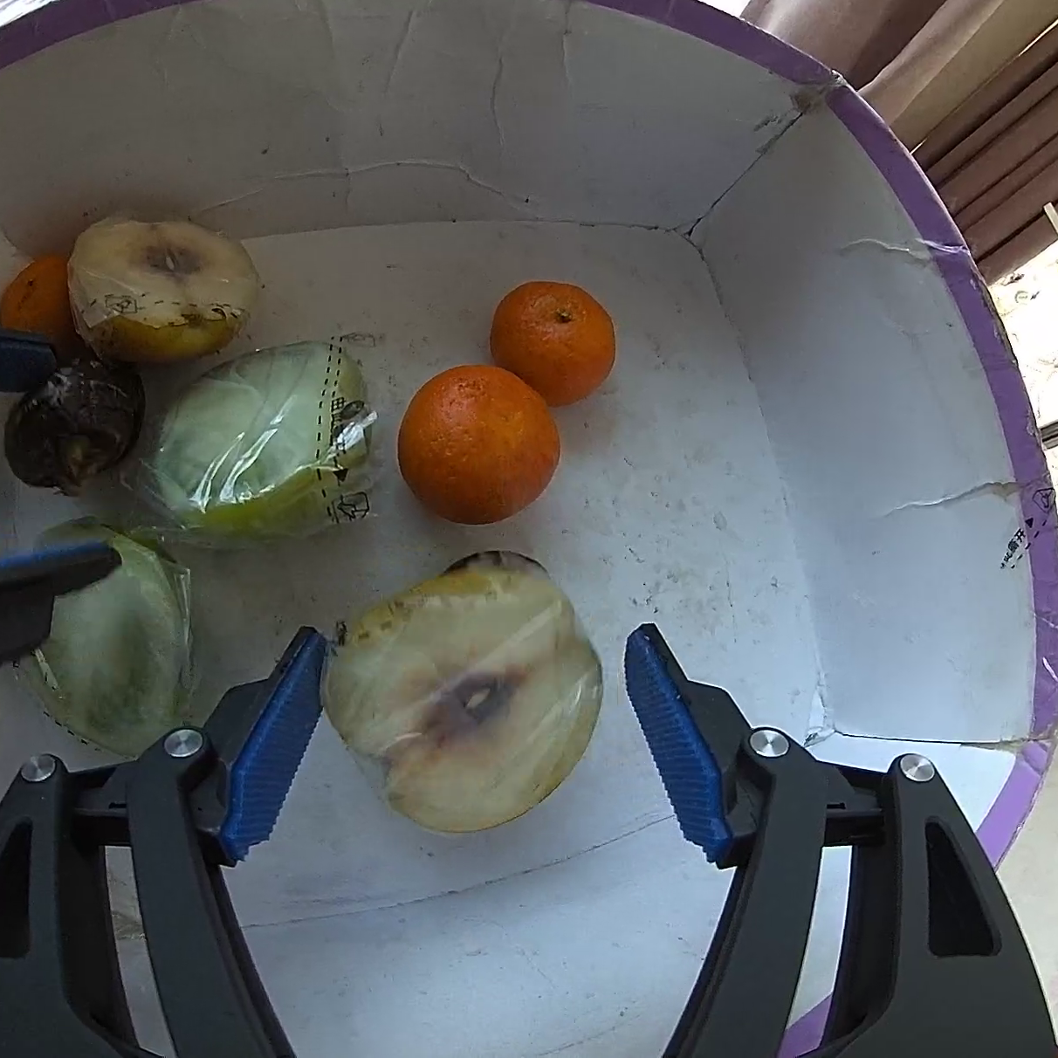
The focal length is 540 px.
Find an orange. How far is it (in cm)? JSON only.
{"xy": [479, 437], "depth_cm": 13.1}
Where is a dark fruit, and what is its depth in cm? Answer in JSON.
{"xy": [82, 422], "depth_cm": 11.7}
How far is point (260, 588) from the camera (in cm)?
14.6
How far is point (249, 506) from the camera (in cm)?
10.7
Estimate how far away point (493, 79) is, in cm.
12.8
